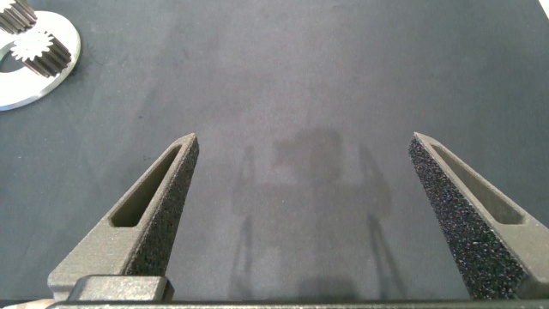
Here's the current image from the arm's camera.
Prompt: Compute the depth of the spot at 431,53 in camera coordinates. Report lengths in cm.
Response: 28.0

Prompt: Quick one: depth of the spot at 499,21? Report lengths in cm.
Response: 28.9

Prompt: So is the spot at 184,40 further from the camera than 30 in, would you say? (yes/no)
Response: no

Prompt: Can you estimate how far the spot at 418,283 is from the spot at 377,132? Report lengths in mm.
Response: 125

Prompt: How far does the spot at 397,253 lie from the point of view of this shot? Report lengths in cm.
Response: 21.1

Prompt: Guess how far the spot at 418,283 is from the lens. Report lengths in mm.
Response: 201

